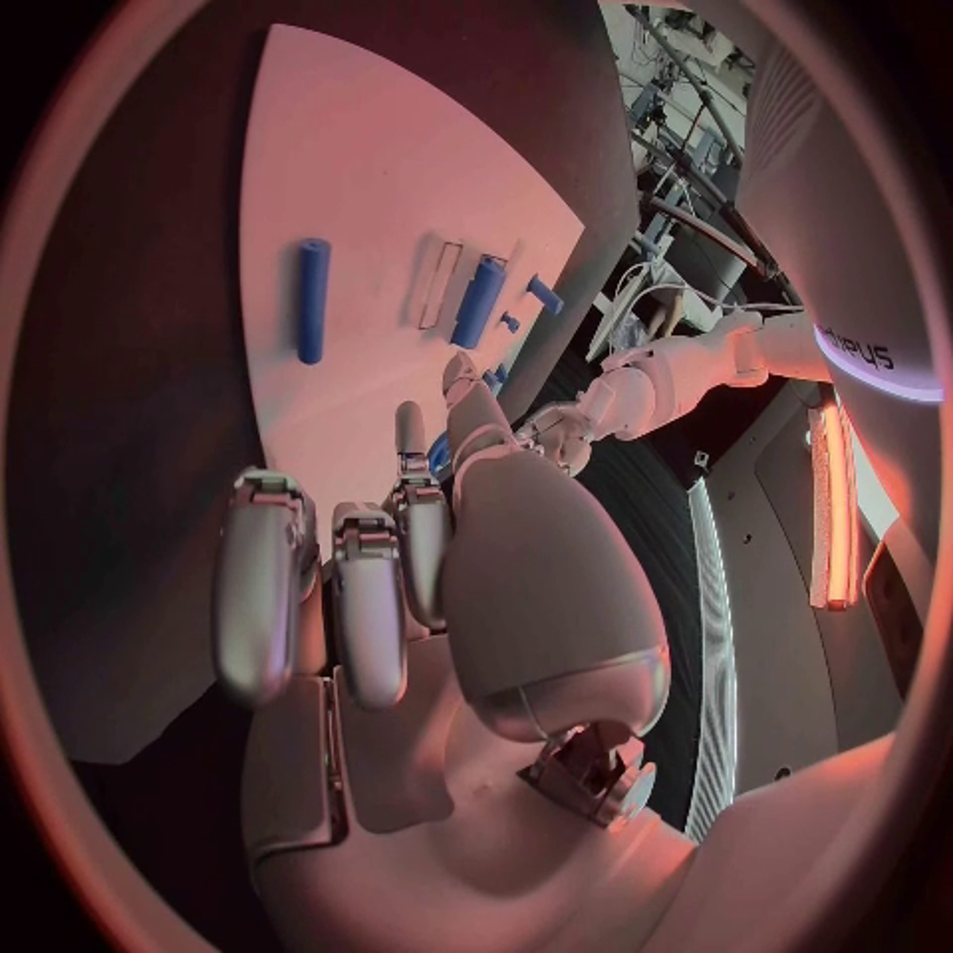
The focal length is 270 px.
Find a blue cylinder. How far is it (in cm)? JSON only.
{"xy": [316, 253], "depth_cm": 8.7}
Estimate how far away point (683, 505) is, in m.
2.314
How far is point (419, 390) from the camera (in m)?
0.258
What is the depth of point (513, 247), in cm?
21.0
